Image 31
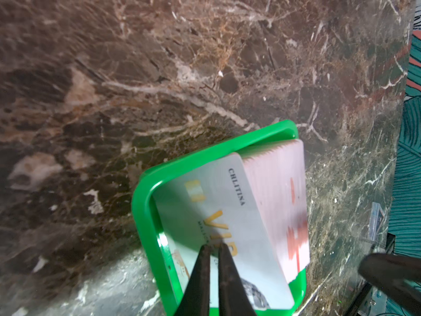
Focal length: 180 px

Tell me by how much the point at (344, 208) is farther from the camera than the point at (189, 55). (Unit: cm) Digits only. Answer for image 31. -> 16.7
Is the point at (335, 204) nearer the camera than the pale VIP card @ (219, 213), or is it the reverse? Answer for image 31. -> pale VIP card @ (219, 213)
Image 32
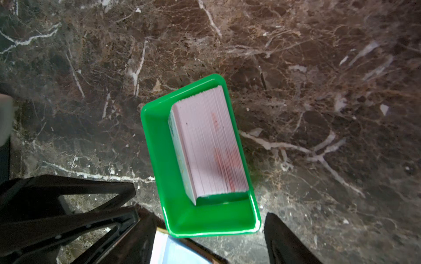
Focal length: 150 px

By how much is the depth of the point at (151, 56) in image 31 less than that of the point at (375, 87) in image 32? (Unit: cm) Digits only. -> 3.1
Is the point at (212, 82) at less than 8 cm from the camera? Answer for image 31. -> No
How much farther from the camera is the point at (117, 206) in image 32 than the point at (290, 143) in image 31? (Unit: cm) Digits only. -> 5.5
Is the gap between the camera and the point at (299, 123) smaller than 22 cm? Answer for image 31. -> Yes
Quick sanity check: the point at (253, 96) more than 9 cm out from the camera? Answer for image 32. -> Yes
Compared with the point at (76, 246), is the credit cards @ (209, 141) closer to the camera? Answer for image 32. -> Yes
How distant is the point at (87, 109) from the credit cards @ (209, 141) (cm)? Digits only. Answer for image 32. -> 23.9
